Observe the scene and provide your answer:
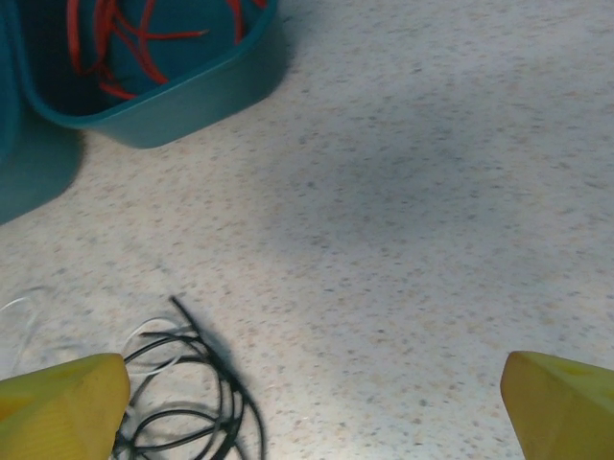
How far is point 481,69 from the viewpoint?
0.774ft

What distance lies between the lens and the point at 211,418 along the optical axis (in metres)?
0.222

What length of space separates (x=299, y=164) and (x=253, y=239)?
5.7cm

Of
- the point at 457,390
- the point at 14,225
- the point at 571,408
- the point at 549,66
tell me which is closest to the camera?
the point at 571,408

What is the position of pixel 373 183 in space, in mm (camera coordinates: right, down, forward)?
(41, -31, 235)

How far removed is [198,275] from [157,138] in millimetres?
95

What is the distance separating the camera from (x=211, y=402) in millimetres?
227

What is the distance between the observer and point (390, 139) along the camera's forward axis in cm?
23.8

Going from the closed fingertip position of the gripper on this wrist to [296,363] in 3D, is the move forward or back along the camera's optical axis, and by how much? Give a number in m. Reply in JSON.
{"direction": "forward", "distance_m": 0.130}

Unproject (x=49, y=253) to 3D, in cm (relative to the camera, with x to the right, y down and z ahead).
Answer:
(-18.9, 1.4, 27.1)

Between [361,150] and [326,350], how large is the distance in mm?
125

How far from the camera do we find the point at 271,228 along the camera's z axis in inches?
9.53

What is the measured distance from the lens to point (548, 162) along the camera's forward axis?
8.55 inches

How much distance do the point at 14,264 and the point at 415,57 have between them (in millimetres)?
321

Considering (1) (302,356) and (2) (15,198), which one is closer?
(1) (302,356)

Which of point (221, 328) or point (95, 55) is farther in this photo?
point (95, 55)

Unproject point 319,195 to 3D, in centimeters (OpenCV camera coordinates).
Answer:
(0.7, -2.5, 24.0)

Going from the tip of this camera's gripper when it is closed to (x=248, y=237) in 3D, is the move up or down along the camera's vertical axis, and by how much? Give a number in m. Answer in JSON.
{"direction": "up", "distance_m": 0.032}

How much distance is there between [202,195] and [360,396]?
0.530ft

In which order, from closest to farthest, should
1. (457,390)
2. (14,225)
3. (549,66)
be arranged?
(457,390) < (549,66) < (14,225)

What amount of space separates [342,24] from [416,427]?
0.262 meters

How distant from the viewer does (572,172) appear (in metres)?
0.214

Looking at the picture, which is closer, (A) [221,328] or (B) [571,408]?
(B) [571,408]

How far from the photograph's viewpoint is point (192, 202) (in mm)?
256

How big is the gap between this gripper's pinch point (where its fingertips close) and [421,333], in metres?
0.137

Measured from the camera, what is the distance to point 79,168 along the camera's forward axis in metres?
0.280

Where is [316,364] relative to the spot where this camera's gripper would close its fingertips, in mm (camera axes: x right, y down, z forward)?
(3, 42, 127)
